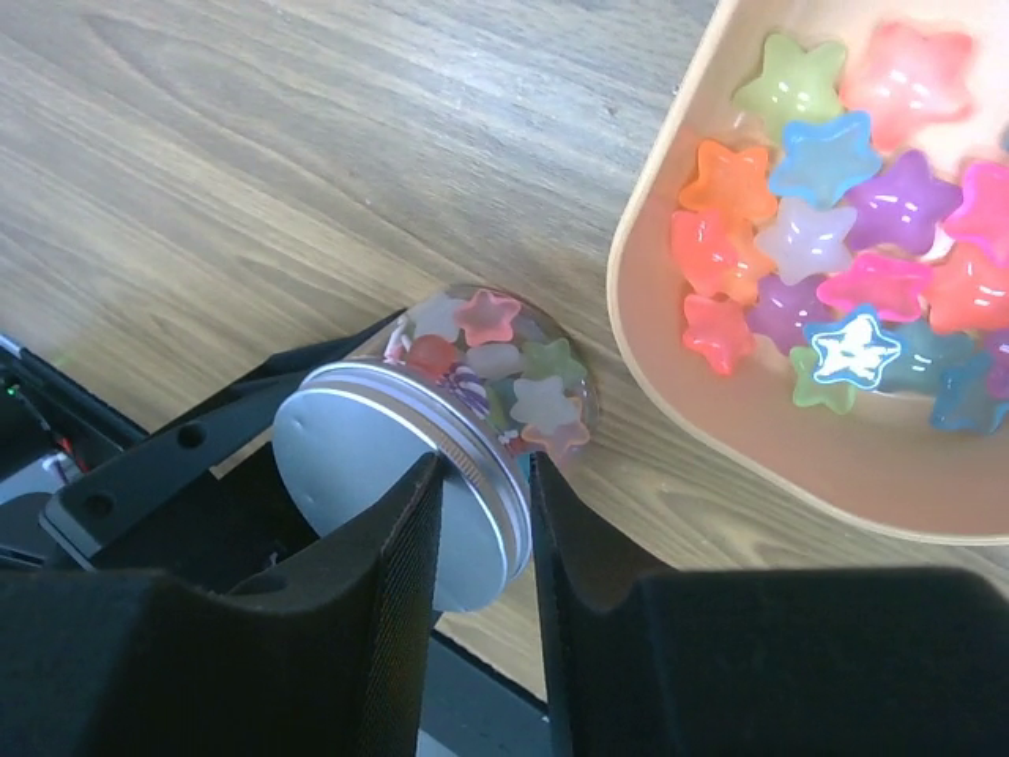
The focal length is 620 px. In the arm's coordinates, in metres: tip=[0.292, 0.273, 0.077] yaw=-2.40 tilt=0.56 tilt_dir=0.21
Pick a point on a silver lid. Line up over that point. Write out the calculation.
Silver lid: at (358, 421)
Where the gripper would land: (509, 432)
Error right in the picture ≈ -0.037 m
Error up in the picture ≈ 0.001 m
Picture right, in the arm's axes = (cos(yaw), sin(yaw)) = (cos(-2.40), sin(-2.40)) = (-0.737, -0.675)
Picture up, in the arm's axes = (-sin(yaw), cos(yaw)) = (0.675, -0.737)
Move = error right × picture right + error up × picture up = -0.037 × (-0.737, -0.675) + 0.001 × (0.675, -0.737) = (0.028, 0.024) m
New position = tip + move = (0.292, 0.273) + (0.028, 0.024) = (0.320, 0.297) m
Distance to move = √(0.028² + 0.024²) = 0.037 m
Lined up already (within 0.02 m)? 0.037 ≥ 0.02, so no
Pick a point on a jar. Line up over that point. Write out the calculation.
Jar: at (475, 379)
Where the gripper would land: (509, 432)
Error right in the picture ≈ -0.019 m
Error up in the picture ≈ 0.001 m
Picture right, in the arm's axes = (cos(yaw), sin(yaw)) = (cos(-2.40), sin(-2.40)) = (-0.737, -0.675)
Picture up, in the arm's axes = (-sin(yaw), cos(yaw)) = (0.675, -0.737)
Move = error right × picture right + error up × picture up = -0.019 × (-0.737, -0.675) + 0.001 × (0.675, -0.737) = (0.015, 0.012) m
New position = tip + move = (0.292, 0.273) + (0.015, 0.012) = (0.307, 0.285) m
Distance to move = √(0.015² + 0.012²) = 0.019 m
Lined up already (within 0.02 m)? 0.019 < 0.02, so yes
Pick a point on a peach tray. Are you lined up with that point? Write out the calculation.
Peach tray: at (888, 473)
Where the gripper would land: (509, 432)
Error right in the picture ≈ 0.085 m
Error up in the picture ≈ 0.004 m
Picture right, in the arm's axes = (cos(yaw), sin(yaw)) = (cos(-2.40), sin(-2.40)) = (-0.737, -0.675)
Picture up, in the arm's axes = (-sin(yaw), cos(yaw)) = (0.675, -0.737)
Move = error right × picture right + error up × picture up = 0.085 × (-0.737, -0.675) + 0.004 × (0.675, -0.737) = (-0.060, -0.060) m
New position = tip + move = (0.292, 0.273) + (-0.060, -0.060) = (0.232, 0.213) m
Distance to move = √((-0.060)² + (-0.060)²) = 0.085 m
Lined up (within 0.02 m)? 0.085 ≥ 0.02, so no
